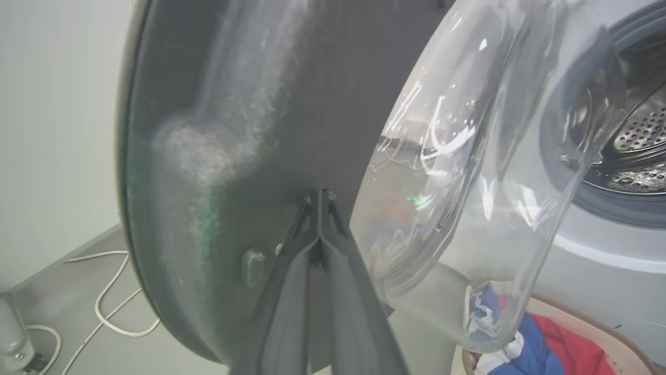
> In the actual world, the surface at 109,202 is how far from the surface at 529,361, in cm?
113.9 centimetres.
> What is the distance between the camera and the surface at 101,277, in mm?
715 millimetres.
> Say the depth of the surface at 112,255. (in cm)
77.9 centimetres.
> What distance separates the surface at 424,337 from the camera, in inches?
21.8 inches.
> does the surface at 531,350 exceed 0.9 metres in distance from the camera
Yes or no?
No.
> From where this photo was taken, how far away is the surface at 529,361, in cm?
43.2 centimetres.
